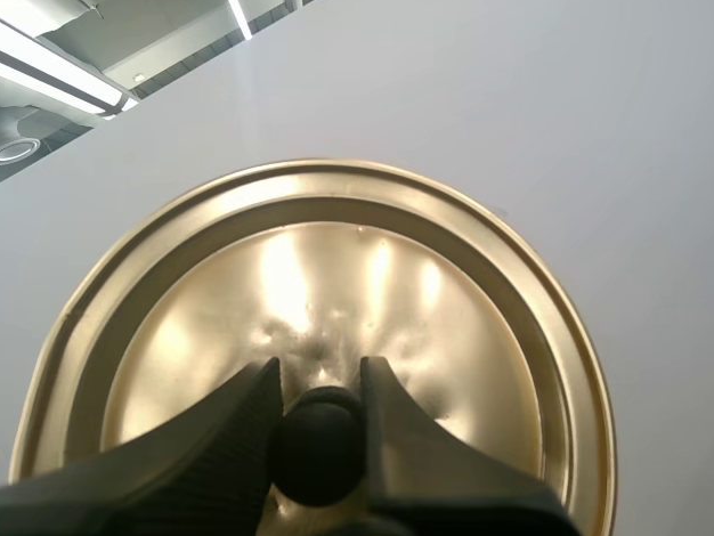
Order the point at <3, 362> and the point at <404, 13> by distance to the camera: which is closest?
the point at <3, 362>
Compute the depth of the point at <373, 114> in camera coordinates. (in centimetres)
32.9 cm
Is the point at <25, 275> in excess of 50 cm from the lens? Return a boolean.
false
